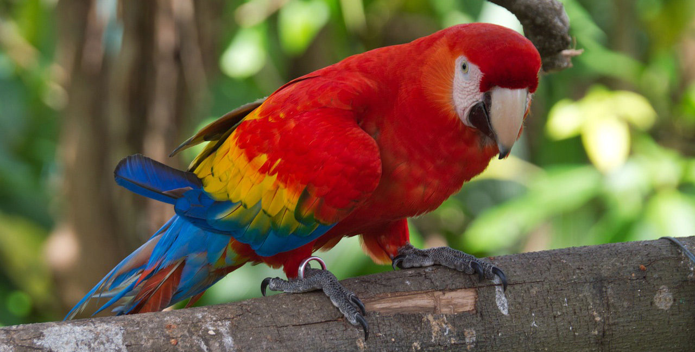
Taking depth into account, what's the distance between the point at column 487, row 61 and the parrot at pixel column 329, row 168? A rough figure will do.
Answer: 0.14 m
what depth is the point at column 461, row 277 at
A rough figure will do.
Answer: 0.78 m
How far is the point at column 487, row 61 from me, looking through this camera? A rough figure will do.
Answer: 0.72 m
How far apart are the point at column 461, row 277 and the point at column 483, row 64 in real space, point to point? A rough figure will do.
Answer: 0.17 m
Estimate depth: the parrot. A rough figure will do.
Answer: 0.75 m
